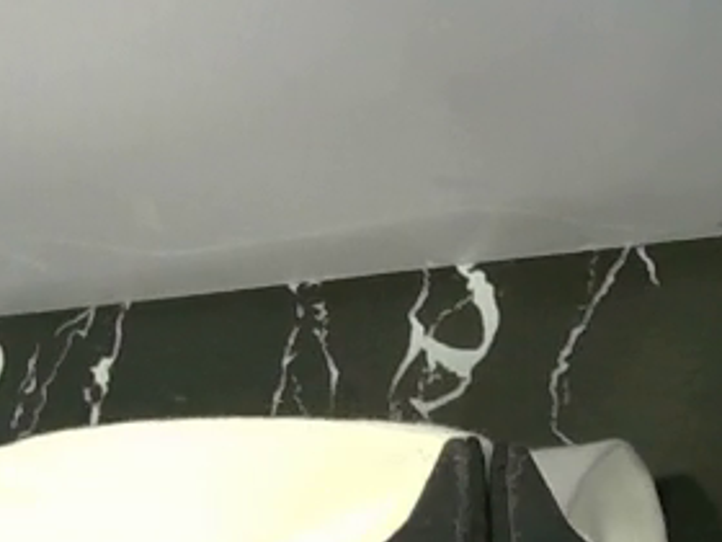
Operator: Work out how far the point at (431, 540) is from the camera's viewpoint. Report lengths in meters.
Robot: approximately 0.10 m
Operator: Can you tell how far the point at (171, 55) is from the camera? Report lengths in meters.
Robot: approximately 0.18 m
Operator: If you measured from the camera, would the point at (705, 58) or the point at (212, 236) be closer?
Robot: the point at (705, 58)
